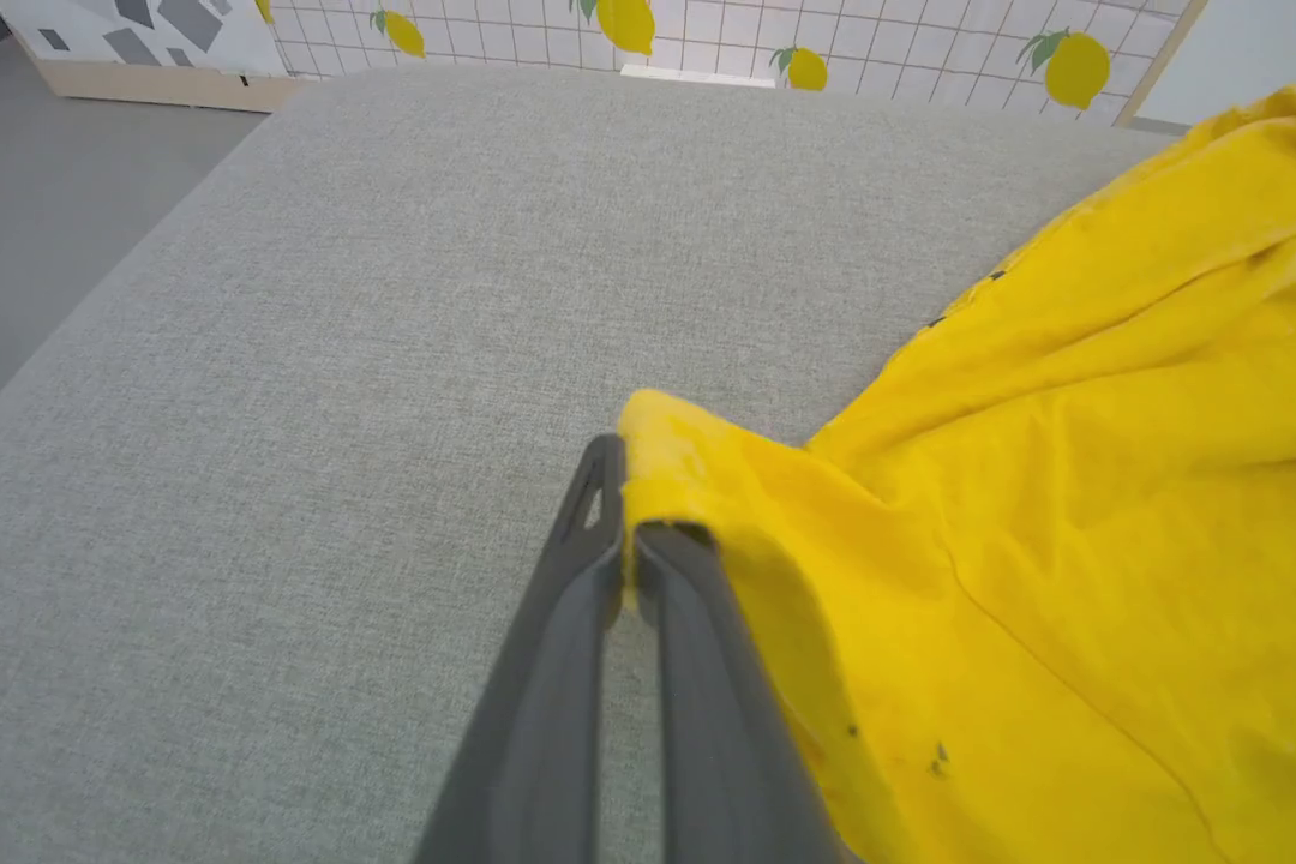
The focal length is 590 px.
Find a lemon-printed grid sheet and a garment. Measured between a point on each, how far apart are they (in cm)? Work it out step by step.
Lemon-printed grid sheet: pixel (943, 52), depth ≈ 72.4 cm
Garment: pixel (1050, 556), depth ≈ 16.4 cm
Difference across the image ≈ 58.3 cm
Depth difference = 72.4 − 16.4 = 56.0 cm
Straight-line distance = √(difference across the image² + depth difference²) = √(58.3² + 56.0²) = 80.8 cm
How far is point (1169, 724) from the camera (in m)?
0.14
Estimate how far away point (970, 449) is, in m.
0.18
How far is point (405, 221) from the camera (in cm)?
27.8
